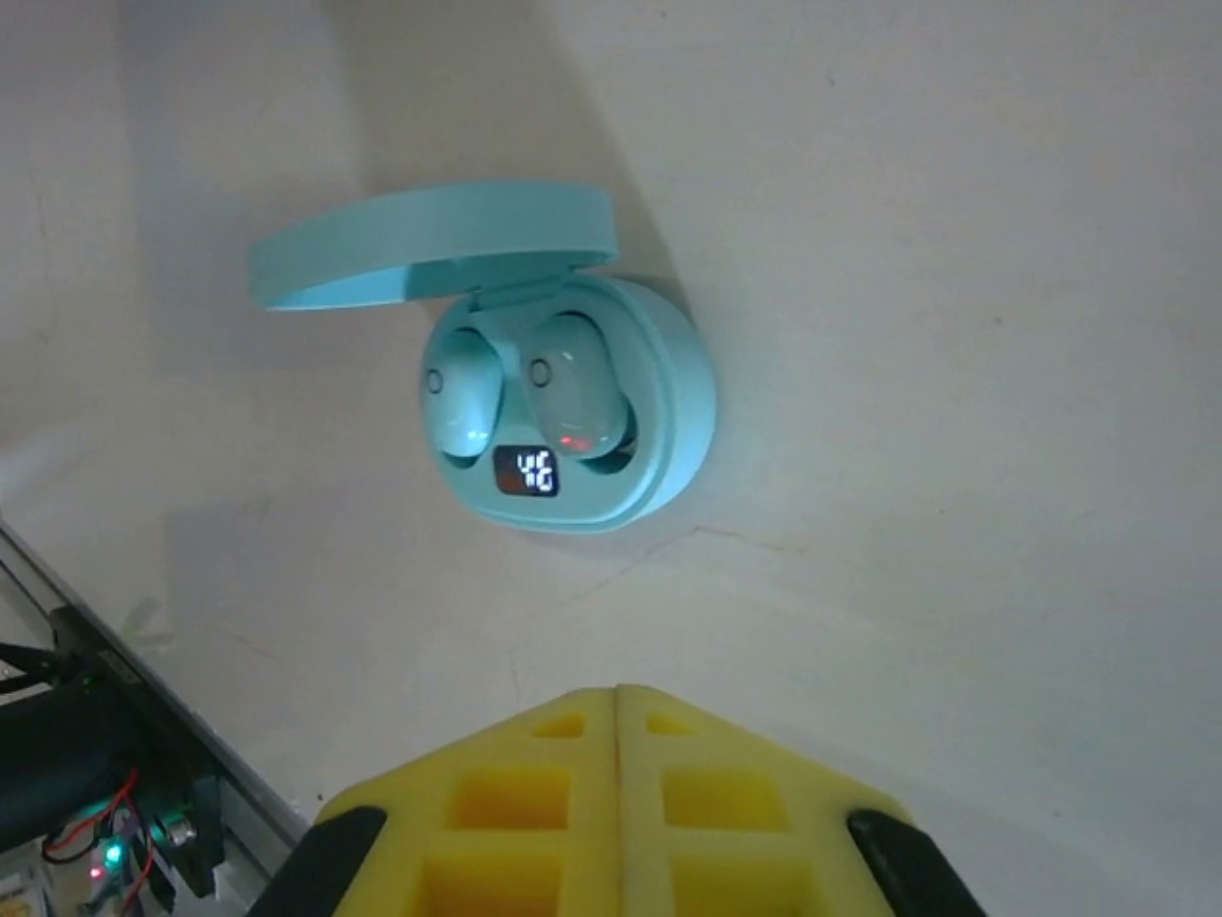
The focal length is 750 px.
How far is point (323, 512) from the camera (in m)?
0.209
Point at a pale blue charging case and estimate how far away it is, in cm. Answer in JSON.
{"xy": [503, 243], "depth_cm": 9.6}
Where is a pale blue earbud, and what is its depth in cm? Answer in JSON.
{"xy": [461, 373], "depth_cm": 12.5}
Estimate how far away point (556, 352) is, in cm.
11.1
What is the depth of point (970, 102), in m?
0.088
